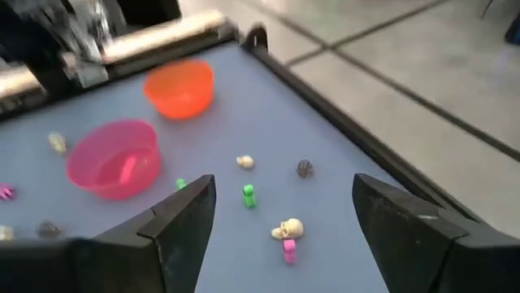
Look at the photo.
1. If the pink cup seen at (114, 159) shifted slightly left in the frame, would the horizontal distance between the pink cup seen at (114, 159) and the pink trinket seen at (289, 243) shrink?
no
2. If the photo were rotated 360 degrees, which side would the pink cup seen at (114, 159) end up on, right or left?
left
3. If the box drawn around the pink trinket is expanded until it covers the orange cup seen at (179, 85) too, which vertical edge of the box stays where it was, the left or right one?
right
